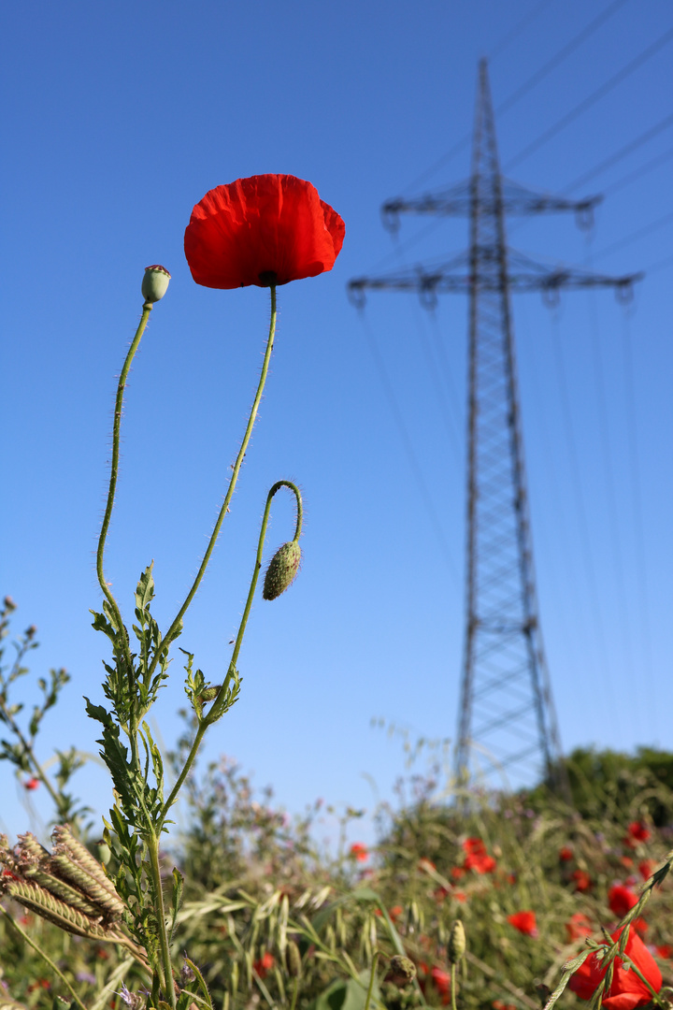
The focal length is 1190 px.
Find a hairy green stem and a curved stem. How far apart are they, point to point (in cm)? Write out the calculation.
Hairy green stem: at (108, 516), depth ≈ 47.6 cm
Curved stem: at (232, 483), depth ≈ 48.2 cm
Offset across the image ≈ 5.1 cm
Depth offset = 48.2 − 47.6 = 0.6 cm
Straight-line distance = √(offset across the image² + depth offset²) = √(5.1² + 0.6²) = 5.1 cm
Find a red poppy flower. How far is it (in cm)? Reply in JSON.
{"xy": [262, 234], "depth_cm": 54.4}
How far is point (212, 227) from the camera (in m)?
0.544
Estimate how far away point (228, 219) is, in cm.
54.3
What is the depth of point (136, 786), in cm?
46.5
